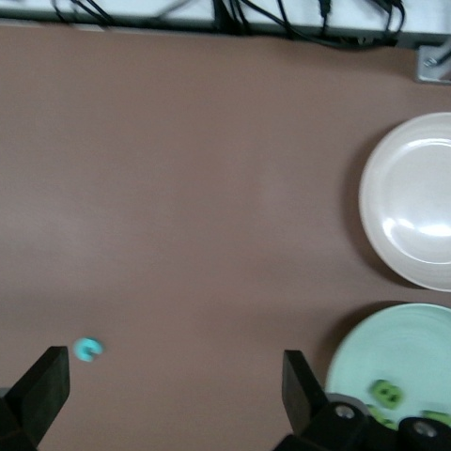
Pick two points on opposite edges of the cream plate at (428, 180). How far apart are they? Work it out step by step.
Real size ≈ 19.2 cm
Edges: (428, 115), (428, 287)
Size in pixels = 287 - 115 = 172 px
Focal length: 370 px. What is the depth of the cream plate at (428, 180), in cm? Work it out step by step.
Distance = focal length × real size / size in pixels = 370 × 19.2 / 172 = 41.3 cm
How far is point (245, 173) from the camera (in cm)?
42.2
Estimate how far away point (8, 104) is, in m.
0.427
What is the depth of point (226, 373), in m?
0.413
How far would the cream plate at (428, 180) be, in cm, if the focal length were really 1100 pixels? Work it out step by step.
Distance = focal length × real size / size in pixels = 1100 × 19.2 / 172 = 122.8 cm
